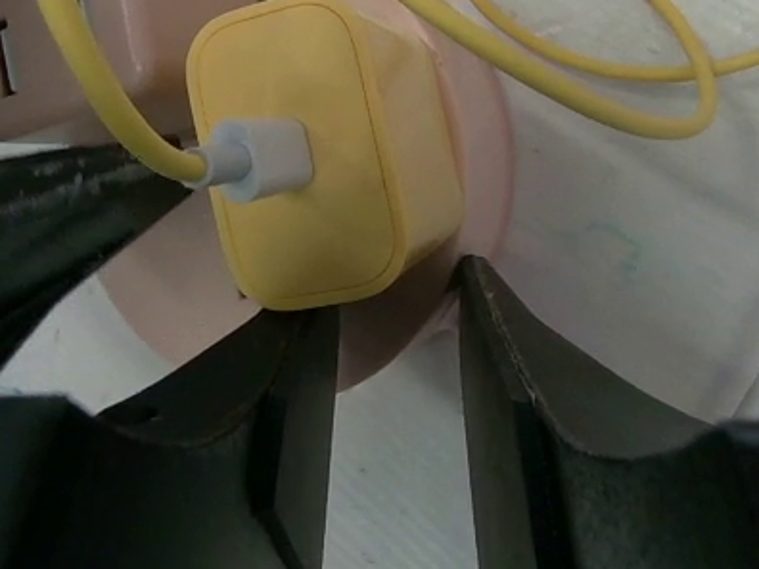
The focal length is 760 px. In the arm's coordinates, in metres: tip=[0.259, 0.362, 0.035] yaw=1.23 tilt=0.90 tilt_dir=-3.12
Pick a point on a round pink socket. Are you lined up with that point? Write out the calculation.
Round pink socket: at (167, 282)
Where the gripper would land if lowered straight down: (399, 275)
Gap right in the picture ~ -0.054 m
Gap up in the picture ~ -0.005 m
Picture right, in the arm's axes = (cos(yaw), sin(yaw)) = (cos(1.23), sin(1.23)) = (0.334, 0.942)
Picture up, in the arm's axes = (-sin(yaw), cos(yaw)) = (-0.942, 0.334)
Move = gap right * picture right + gap up * picture up = -0.054 * (0.334, 0.942) + (-0.005) * (-0.942, 0.334) = (-0.013, -0.053) m
Goal = tip + move = (0.259, 0.362) + (-0.013, -0.053) = (0.246, 0.309) m
Length of the move = sqrt((-0.013)**2 + (-0.053)**2) = 0.055 m
Lined up (within 0.02 m)? 0.055 >= 0.02, so no
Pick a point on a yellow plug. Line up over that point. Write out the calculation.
Yellow plug: at (324, 244)
Where the gripper would land if lowered straight down: (399, 275)
Gap right in the picture ~ 0.010 m (measured parallel to the ground, though from here the point appears left of the landing spot)
Gap up in the picture ~ 0.012 m
Picture right, in the arm's axes = (cos(yaw), sin(yaw)) = (cos(1.23), sin(1.23)) = (0.334, 0.942)
Picture up, in the arm's axes = (-sin(yaw), cos(yaw)) = (-0.942, 0.334)
Move = gap right * picture right + gap up * picture up = 0.010 * (0.334, 0.942) + 0.012 * (-0.942, 0.334) = (-0.008, 0.013) m
Goal = tip + move = (0.259, 0.362) + (-0.008, 0.013) = (0.251, 0.375) m
Length of the move = sqrt((-0.008)**2 + 0.013**2) = 0.015 m
Lined up before the move (within 0.02 m)? 0.015 < 0.02, so yes
